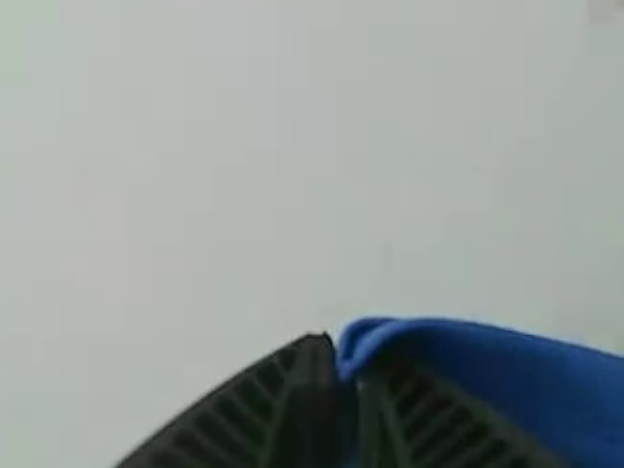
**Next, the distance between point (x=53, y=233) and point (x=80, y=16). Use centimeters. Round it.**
about 13 cm

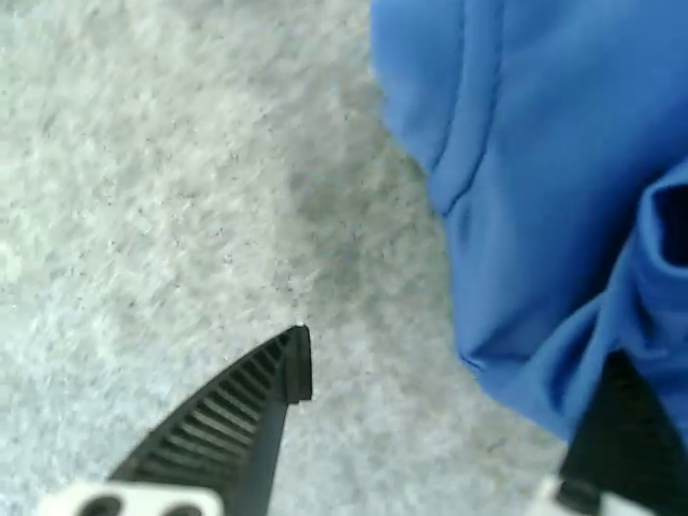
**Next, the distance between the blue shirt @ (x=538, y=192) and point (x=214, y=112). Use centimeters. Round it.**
about 9 cm

